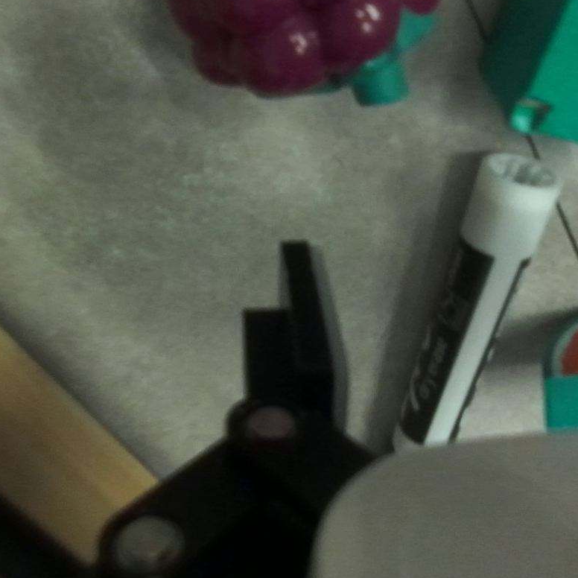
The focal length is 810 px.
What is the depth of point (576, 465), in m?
0.082
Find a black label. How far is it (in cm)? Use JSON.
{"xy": [468, 270], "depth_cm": 19.3}
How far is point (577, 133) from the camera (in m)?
0.152
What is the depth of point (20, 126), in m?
0.192
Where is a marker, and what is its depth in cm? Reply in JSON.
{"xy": [518, 185], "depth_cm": 17.6}
